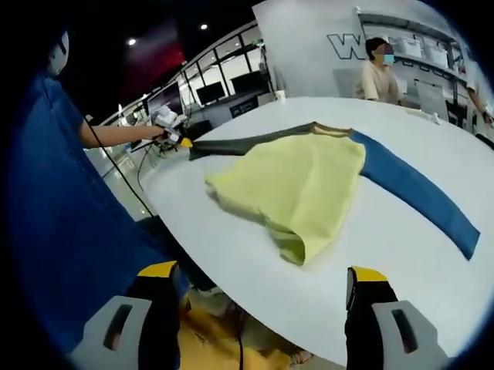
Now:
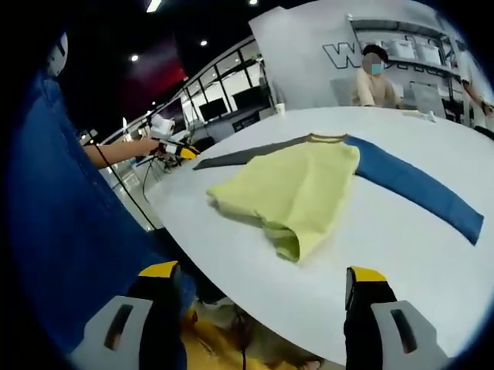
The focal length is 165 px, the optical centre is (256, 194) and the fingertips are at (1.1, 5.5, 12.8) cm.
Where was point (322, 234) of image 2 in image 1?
[328, 238]
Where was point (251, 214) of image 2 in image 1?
[253, 212]
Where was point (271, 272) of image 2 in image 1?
[275, 274]
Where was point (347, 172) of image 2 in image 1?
[353, 171]
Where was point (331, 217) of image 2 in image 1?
[336, 220]
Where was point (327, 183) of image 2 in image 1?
[332, 182]
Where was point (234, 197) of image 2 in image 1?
[234, 191]
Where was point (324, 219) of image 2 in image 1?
[329, 222]
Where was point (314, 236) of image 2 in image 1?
[319, 241]
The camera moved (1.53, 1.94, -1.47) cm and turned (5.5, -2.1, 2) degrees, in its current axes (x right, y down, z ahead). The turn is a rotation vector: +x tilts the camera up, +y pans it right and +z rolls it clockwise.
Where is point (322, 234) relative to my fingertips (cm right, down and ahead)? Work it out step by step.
Match in image 1: (328, 238)
Lens distortion: small
Corrected for the turn = (328, 238) rotated by (-5.5, 2.1, -2) degrees = (340, 254)
Parallax in y = 254 - 234 = 20 px
Pixels from centre = 254 - 194 = 60 px
Depth = (focal length * move down - pixels from centre * move ahead) / parallax = (165 * 1.94 - 60 * (-1.47)) / 20 = (320.1 - (-88.2)) / 20 = 408.3 / 20 = 20.4 cm
Right of the camera ≈ 8.9 cm
Down from the camera ≈ 5.3 cm
From the fingertips = (right, down, depth) - fingertips = (8.9, 5.3, 20.4) - (1.1, 5.5, 12.8) = (7.8, -0.2, 7.6) cm
If I closed now, would that point be between the fingertips? no
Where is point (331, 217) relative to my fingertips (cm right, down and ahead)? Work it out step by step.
Match in image 1: (336, 220)
Lens distortion: small
Corrected for the turn = (336, 220) rotated by (-5.5, 2.1, -2) degrees = (346, 234)
Parallax in y = 234 - 217 = 17 px
Pixels from centre = 234 - 194 = 40 px
Depth = (focal length * move down - pixels from centre * move ahead) / parallax = (165 * 1.94 - 40 * (-1.47)) / 17 = (320.1 - (-58.8)) / 17 = 378.9 / 17 = 22.3 cm
Right of the camera ≈ 11.0 cm
Down from the camera ≈ 3.4 cm
From the fingertips = (right, down, depth) - fingertips = (11.0, 3.4, 22.3) - (1.1, 5.5, 12.8) = (9.9, -2.1, 9.5) cm
If I closed now, would that point be between the fingertips? no
